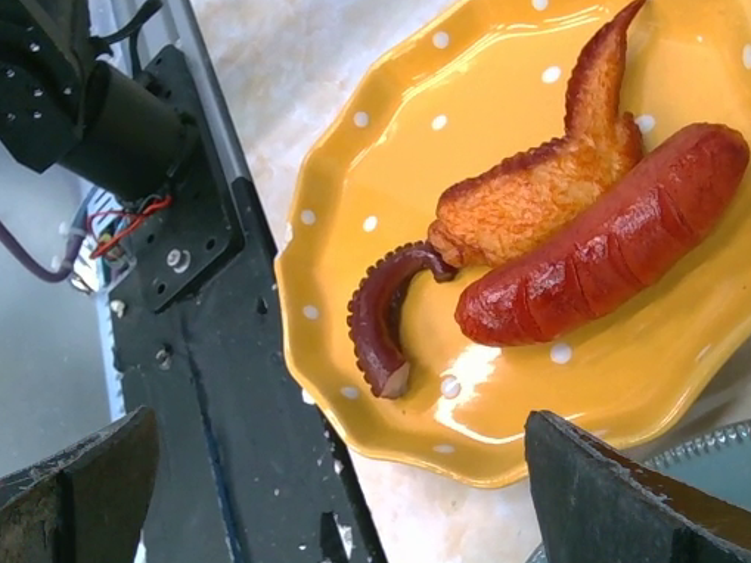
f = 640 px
<question>Would the test x > width / 2 evaluate to true for the sausage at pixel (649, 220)?</question>
<answer>yes</answer>
<question>To find the sausage in a copy of this photo rotated 180 degrees, should you look on the left or right?</question>
<answer>left</answer>
